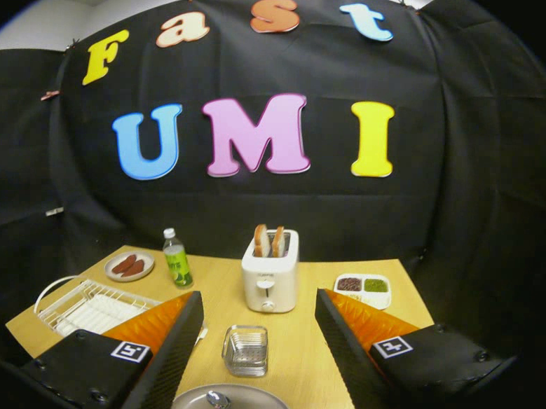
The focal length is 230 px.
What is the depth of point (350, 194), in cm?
75.7
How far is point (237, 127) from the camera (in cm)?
71.7
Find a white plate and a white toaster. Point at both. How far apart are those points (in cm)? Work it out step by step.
White plate: at (144, 255), depth ~ 77.9 cm
White toaster: at (268, 271), depth ~ 46.1 cm
Difference in the image plane ~ 46.8 cm
Depth difference = 77.9 - 46.1 = 31.8 cm
Total distance = sqrt(difference in the image plane**2 + depth difference**2) = sqrt(46.8**2 + 31.8**2) = 56.6 cm
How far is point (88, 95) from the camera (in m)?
0.741
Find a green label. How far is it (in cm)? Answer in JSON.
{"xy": [178, 264], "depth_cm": 58.8}
